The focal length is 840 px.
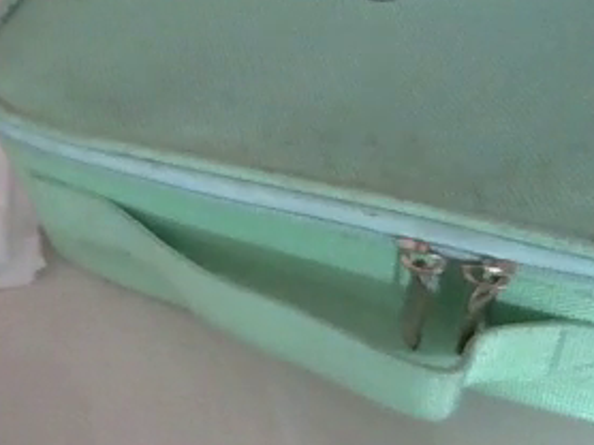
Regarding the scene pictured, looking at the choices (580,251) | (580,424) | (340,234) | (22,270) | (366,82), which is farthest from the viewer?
(22,270)

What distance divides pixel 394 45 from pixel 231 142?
0.190 feet

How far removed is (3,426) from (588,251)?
0.193 metres

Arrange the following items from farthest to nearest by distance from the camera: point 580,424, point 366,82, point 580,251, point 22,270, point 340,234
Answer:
point 22,270, point 580,424, point 366,82, point 340,234, point 580,251

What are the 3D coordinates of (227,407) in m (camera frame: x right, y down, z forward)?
(-0.023, 0.059, 0.275)

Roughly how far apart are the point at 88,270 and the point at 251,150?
117 mm

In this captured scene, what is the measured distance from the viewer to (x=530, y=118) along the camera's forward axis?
218mm

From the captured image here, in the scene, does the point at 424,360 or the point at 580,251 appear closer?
the point at 580,251

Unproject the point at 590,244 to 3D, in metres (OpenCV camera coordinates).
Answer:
(0.064, 0.005, 0.191)

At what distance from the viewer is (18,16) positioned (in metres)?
0.265

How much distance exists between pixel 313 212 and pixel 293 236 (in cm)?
1.3

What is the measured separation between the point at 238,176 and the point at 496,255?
0.065 meters

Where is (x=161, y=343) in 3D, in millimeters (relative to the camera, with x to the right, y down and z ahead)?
(-47, 41, 290)

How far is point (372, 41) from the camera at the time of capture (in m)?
0.245

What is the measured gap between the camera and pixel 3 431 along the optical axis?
0.276 meters

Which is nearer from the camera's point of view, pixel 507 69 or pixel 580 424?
pixel 507 69

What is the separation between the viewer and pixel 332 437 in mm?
266

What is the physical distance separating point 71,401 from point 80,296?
0.040 meters

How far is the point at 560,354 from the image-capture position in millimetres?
219

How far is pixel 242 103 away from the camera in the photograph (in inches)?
9.14

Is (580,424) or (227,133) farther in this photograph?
(580,424)

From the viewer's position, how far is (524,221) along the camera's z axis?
0.196 meters

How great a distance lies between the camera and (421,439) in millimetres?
264
